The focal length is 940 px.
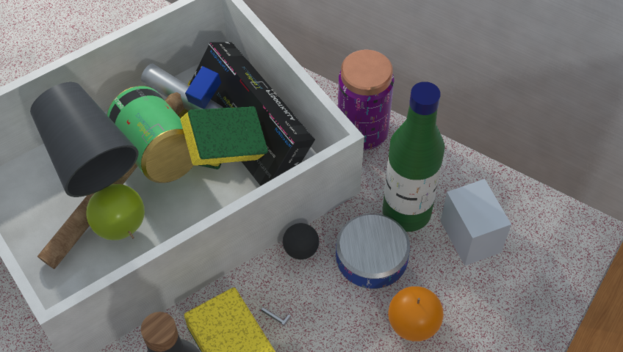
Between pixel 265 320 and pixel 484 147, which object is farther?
pixel 484 147

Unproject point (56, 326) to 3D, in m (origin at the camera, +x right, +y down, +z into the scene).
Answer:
(-0.259, 0.153, 0.949)

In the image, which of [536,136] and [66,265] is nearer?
[66,265]

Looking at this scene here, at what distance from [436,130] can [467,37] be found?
527mm

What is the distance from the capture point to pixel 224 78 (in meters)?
1.155

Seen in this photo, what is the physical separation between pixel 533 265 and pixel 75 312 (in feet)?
1.714

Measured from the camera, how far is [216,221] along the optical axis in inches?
39.03

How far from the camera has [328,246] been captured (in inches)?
43.73

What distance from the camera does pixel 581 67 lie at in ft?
4.544

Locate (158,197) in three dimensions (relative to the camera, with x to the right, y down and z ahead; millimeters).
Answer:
(-188, 27, 1146)

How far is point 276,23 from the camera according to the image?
1.733 metres

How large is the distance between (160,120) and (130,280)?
0.202 m

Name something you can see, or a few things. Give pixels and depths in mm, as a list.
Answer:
- can [152, 133]: 1061 mm
- hex key [276, 317]: 1056 mm

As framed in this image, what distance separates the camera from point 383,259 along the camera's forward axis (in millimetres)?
1062

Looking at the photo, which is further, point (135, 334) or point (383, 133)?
point (383, 133)

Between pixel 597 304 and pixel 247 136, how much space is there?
1160mm

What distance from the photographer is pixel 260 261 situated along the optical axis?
3.611 ft

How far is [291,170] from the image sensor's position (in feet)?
3.368
